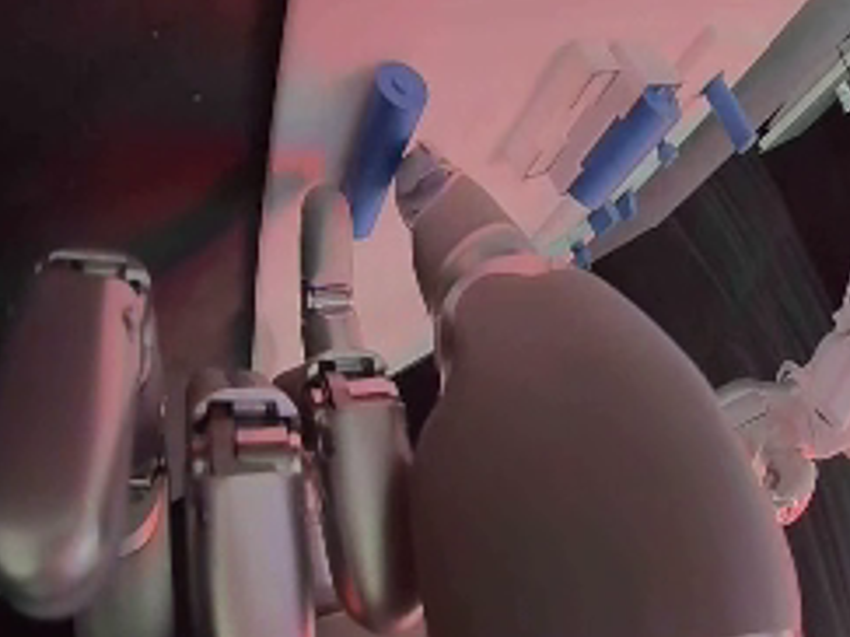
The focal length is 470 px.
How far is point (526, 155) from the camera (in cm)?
18.6
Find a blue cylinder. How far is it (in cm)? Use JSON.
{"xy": [648, 117], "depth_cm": 17.5}
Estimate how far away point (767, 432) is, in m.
0.31
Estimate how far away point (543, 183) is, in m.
0.25
